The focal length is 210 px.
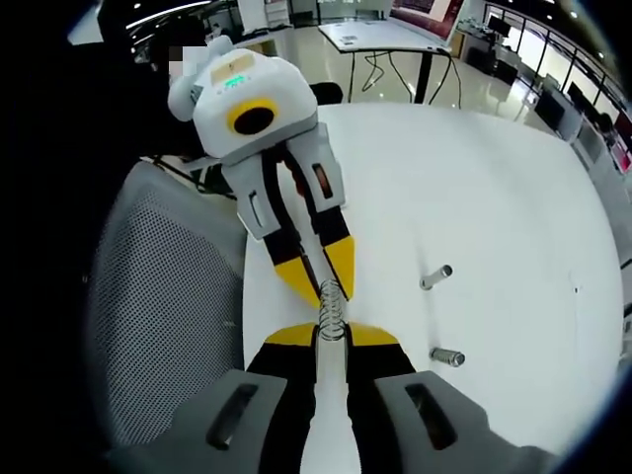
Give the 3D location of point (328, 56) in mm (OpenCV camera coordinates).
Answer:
(47, -2018, 1762)

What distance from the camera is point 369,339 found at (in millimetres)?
87

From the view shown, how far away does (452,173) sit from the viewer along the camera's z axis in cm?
29.0

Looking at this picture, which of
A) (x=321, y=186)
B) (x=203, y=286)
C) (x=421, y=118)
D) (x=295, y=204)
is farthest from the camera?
(x=421, y=118)

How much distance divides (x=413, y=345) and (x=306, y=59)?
2.703 metres

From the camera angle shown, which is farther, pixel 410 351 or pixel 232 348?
pixel 232 348

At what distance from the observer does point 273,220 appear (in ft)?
0.465

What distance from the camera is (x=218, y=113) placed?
78 millimetres

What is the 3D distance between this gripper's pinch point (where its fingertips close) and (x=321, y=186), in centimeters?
9.6

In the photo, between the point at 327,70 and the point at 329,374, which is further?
the point at 327,70

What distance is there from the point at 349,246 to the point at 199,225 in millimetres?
181

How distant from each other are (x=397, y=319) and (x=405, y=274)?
0.178ft

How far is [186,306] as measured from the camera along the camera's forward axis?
7.30 inches

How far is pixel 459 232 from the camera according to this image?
245 millimetres

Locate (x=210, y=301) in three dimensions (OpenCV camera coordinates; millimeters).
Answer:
(-136, 82, 215)

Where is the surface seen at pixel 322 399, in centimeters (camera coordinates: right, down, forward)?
(-0.2, 17.9, 17.4)

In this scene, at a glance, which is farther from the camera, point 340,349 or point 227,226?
point 227,226

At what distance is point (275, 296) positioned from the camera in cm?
23.3

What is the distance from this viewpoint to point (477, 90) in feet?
5.831

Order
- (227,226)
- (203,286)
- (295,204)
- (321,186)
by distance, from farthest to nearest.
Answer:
(295,204)
(227,226)
(203,286)
(321,186)

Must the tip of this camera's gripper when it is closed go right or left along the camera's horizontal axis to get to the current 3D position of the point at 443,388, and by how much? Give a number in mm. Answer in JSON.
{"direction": "right", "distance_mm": 33}

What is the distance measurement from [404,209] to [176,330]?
31.6 centimetres

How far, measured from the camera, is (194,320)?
0.617 ft

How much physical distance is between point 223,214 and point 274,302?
0.435 feet

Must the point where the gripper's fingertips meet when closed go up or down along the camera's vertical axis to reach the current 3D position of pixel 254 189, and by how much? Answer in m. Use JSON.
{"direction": "up", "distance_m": 0.093}

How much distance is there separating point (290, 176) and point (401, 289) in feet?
0.736

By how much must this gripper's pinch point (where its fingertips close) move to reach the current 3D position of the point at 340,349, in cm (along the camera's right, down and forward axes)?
(1.3, 6.2, 7.5)
